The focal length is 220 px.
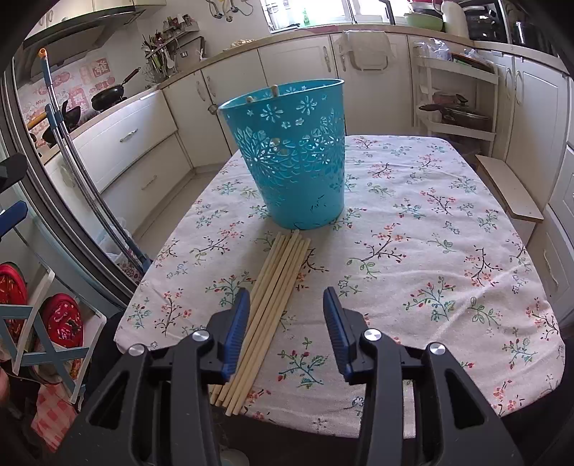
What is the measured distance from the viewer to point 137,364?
0.184ft

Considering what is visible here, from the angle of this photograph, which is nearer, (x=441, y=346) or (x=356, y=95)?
(x=441, y=346)

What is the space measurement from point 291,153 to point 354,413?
0.217 metres

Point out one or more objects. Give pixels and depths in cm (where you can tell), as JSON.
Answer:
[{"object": "floral cloth", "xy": [431, 229], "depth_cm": 21.8}, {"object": "mop handle", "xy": [83, 172]}, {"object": "low wooden bench", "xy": [509, 193]}, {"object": "teal perforated holder", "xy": [290, 157], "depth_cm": 19.2}]

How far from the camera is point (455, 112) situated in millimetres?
575

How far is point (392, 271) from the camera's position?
19.6cm

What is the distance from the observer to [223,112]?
17.9 centimetres

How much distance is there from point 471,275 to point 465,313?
0.153 ft

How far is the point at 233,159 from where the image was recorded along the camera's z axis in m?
0.462

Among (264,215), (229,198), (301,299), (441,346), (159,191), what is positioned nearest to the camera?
(441,346)

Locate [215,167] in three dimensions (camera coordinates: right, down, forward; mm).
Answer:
(-511, -518, 1459)

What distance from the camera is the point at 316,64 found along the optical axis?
80.9cm

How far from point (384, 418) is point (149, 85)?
7.234ft

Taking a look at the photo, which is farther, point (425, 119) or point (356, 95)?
point (356, 95)

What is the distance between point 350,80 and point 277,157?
0.987 metres

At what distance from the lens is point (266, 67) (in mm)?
873

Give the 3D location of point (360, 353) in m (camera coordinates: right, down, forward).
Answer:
(0.027, 0.042, 0.071)

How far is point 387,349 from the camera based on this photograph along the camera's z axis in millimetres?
68
